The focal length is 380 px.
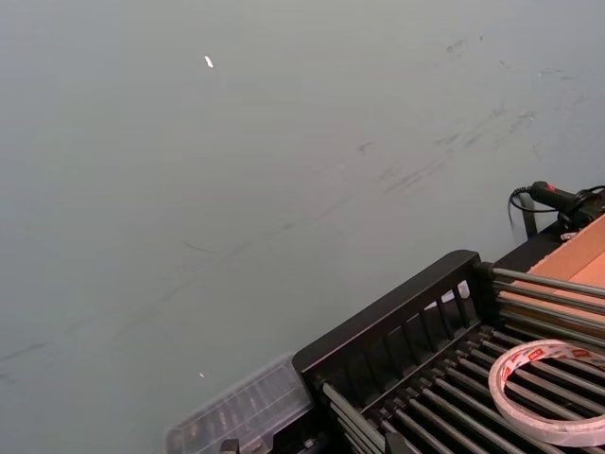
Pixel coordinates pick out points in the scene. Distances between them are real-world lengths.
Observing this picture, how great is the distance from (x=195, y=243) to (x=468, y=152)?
0.400 meters

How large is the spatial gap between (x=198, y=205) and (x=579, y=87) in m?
0.621

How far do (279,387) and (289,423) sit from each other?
0.078 meters

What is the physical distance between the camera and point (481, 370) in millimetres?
370

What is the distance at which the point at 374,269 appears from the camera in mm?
529

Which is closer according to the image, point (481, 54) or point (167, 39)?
point (167, 39)

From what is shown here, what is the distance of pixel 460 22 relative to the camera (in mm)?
468

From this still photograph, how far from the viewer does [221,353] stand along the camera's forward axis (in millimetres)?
479

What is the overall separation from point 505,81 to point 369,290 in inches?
14.08

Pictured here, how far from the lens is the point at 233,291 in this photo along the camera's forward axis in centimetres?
46.4

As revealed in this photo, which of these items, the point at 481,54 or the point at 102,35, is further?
the point at 481,54

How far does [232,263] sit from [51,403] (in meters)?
0.260

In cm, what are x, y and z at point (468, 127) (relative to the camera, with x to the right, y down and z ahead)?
(23.0, -14.2, 52.8)

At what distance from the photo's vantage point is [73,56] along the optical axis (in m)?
0.340

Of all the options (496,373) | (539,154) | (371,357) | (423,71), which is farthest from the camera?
(539,154)

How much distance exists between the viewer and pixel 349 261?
0.512 metres

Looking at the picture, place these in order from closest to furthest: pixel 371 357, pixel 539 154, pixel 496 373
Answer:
pixel 496 373 → pixel 371 357 → pixel 539 154

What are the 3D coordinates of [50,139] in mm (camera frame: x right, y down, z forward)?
(-247, -85, 359)

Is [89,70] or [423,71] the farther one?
[423,71]

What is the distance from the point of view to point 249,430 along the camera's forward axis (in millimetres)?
392

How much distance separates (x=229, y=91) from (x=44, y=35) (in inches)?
6.52

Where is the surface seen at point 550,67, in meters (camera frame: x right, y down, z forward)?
(0.369, -0.241, 0.559)

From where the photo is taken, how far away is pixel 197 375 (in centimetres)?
47.4
